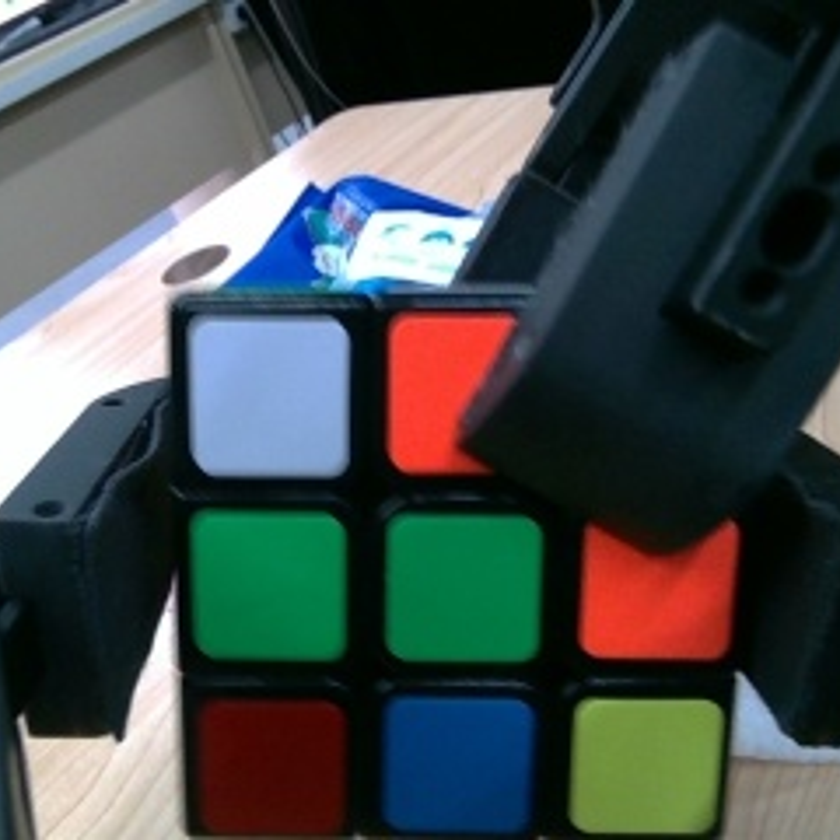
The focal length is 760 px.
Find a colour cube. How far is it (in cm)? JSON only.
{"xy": [456, 663], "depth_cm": 7.6}
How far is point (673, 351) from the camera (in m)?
0.062
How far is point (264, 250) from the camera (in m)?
0.344
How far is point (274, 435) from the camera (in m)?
0.074
